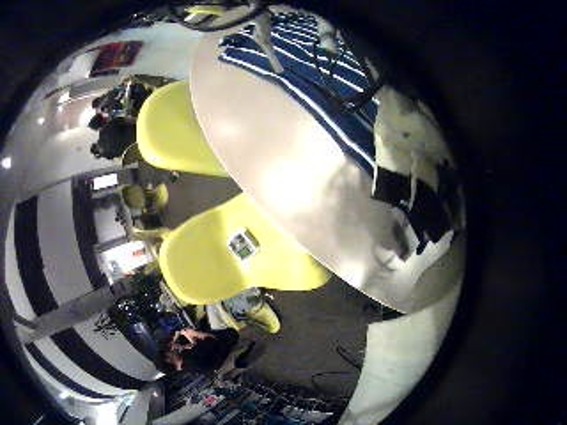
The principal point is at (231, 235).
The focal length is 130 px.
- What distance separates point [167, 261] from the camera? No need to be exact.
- 58 cm
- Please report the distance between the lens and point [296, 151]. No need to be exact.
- 13 cm
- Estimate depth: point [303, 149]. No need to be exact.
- 13 cm
